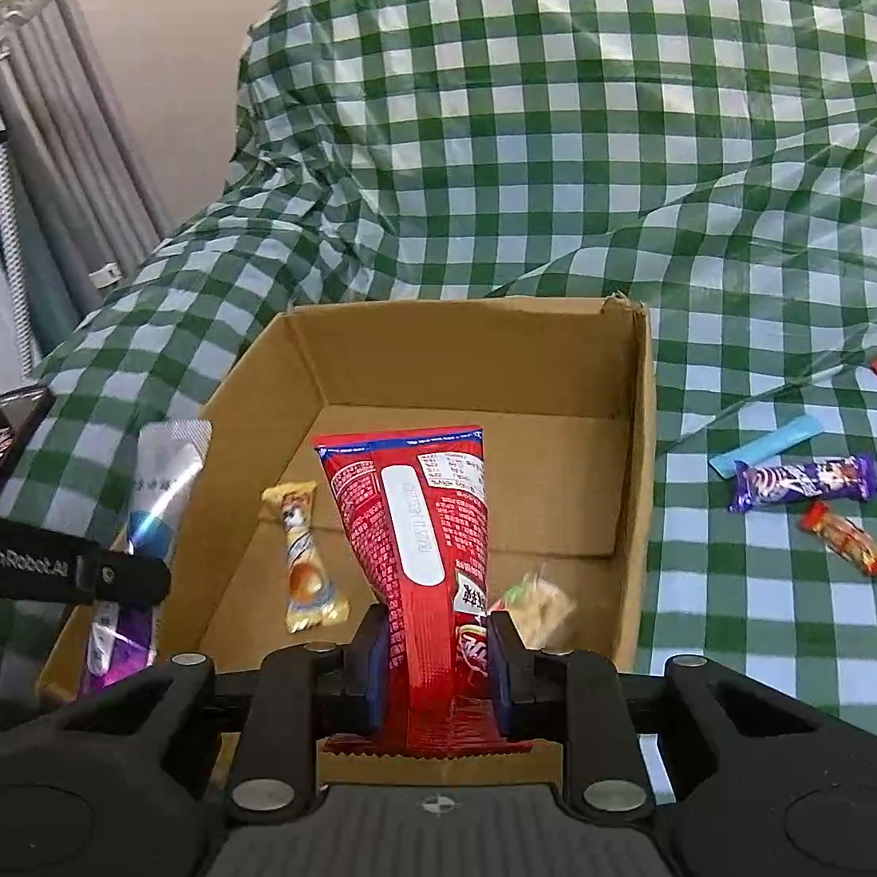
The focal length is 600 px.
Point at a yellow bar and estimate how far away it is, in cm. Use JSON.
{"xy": [302, 562], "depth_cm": 36.8}
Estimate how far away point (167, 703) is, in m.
0.074
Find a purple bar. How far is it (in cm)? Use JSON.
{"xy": [805, 480], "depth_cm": 35.8}
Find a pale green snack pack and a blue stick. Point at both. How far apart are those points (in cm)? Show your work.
Pale green snack pack: pixel (538, 598), depth ≈ 30.9 cm
Blue stick: pixel (765, 447), depth ≈ 40.6 cm
Offset in the image plane ≈ 21.4 cm
Depth offset = 40.6 − 30.9 = 9.7 cm
Distance = √(offset in the image plane² + depth offset²) = √(21.4² + 9.7²) = 23.5 cm
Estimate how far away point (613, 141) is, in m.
0.520
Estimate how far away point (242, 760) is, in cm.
6.3
